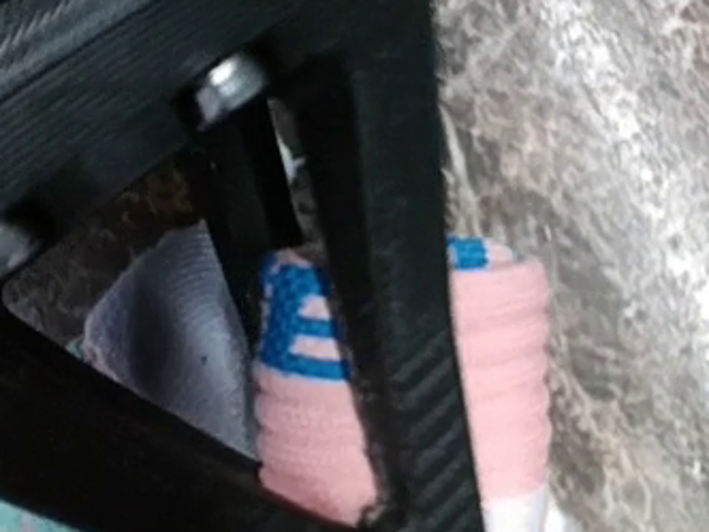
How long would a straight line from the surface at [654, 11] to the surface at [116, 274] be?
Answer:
10.5 centimeters.
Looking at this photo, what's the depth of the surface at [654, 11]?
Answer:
11.5 centimeters.
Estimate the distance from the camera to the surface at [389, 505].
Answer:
7.3 centimeters.
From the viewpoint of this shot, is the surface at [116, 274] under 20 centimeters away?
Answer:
Yes.
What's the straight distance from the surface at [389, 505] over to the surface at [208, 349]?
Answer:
4.7 centimeters.
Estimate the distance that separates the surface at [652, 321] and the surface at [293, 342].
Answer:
6.2 centimeters.
